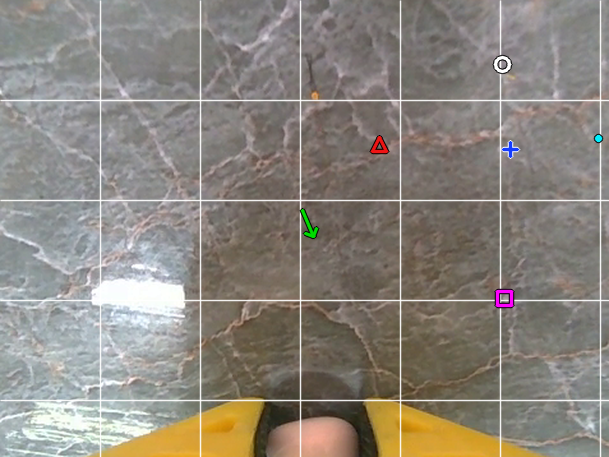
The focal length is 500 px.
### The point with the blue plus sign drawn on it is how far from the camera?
About 6.9 cm.

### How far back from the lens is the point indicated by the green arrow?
The depth is 7.7 cm.

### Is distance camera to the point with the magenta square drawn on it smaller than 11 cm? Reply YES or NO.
YES

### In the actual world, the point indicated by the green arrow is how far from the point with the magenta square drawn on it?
About 3.2 cm, straight-line.

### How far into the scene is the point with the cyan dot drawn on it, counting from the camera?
I'd say 6.7 cm.

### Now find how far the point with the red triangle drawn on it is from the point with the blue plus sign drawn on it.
approx 1.8 cm

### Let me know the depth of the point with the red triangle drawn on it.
7.0 cm from the camera.

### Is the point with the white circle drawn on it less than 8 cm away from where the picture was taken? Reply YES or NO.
YES

